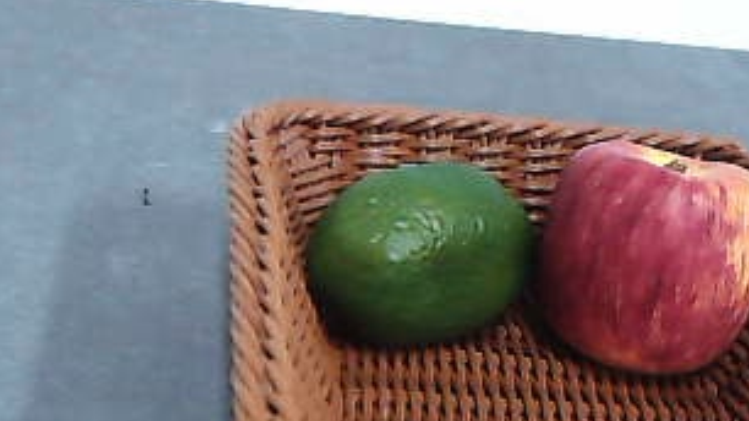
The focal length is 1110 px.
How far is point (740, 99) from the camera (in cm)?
66.7
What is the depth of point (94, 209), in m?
0.451
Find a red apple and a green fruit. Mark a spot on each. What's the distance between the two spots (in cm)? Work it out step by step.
Red apple: pixel (657, 245), depth ~ 33.0 cm
Green fruit: pixel (422, 245), depth ~ 33.4 cm
Offset in the image plane ~ 6.9 cm
Depth offset = 33.4 - 33.0 = 0.4 cm
Straight-line distance = sqrt(offset in the image plane**2 + depth offset**2) = sqrt(6.9**2 + 0.4**2) = 6.9 cm
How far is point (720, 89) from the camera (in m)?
0.677
